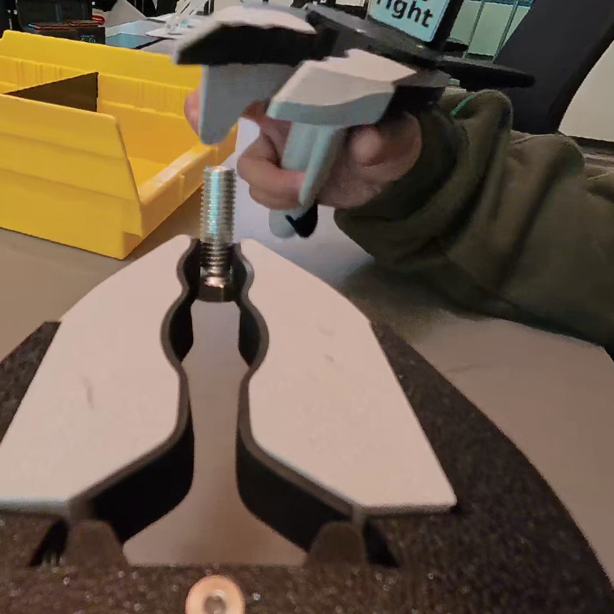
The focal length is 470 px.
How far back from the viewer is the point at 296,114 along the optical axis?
156 millimetres

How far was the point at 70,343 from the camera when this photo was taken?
8.2 cm

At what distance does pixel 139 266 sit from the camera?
106 millimetres

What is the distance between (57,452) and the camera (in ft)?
0.211

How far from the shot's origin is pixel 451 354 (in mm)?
304

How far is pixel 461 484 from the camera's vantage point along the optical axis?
72 mm

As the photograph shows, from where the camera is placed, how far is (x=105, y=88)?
1.426 feet

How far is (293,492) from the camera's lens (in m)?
0.070

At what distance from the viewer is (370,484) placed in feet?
0.227
